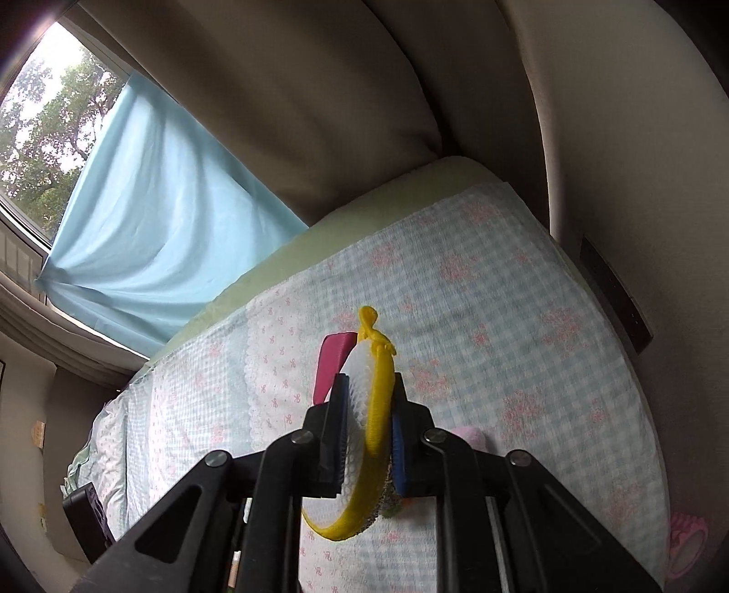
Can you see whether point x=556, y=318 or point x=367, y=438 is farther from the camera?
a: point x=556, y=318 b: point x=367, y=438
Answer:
a: point x=556, y=318
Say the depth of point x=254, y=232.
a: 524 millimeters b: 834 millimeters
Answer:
b: 834 millimeters
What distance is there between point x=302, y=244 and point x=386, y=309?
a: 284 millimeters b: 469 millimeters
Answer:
a: 284 millimeters
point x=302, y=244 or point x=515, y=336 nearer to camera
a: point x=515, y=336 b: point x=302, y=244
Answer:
a: point x=515, y=336
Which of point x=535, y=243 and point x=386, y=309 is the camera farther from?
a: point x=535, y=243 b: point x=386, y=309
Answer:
b: point x=386, y=309
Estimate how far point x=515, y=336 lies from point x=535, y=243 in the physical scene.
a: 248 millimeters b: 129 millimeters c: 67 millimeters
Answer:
b: 129 millimeters
